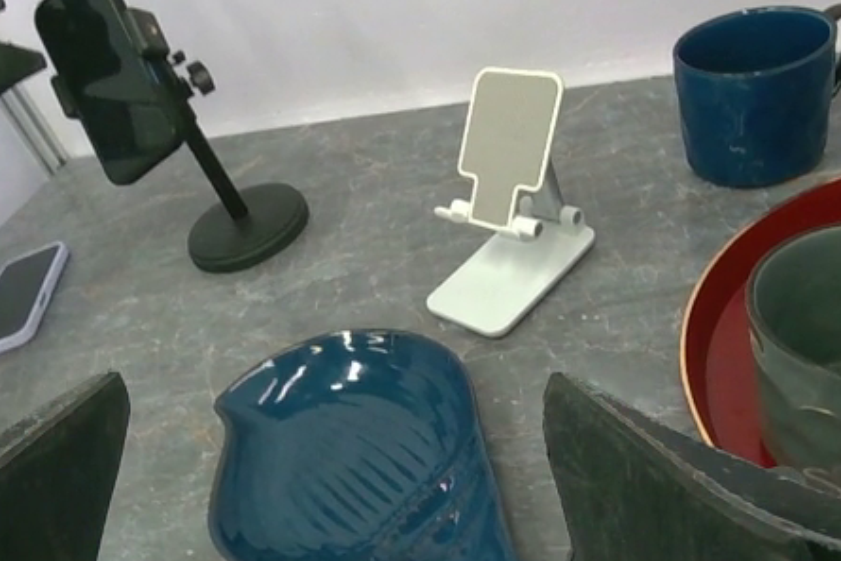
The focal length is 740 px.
Estimate the distance from the fingertips to the stand at (528, 197).
Answer: approximately 32.6 cm
Is it a move to the right to line the TCP up with the black phone at (108, 50)?
Answer: nope
depth of the black phone at (108, 50)
Answer: approximately 51.1 cm
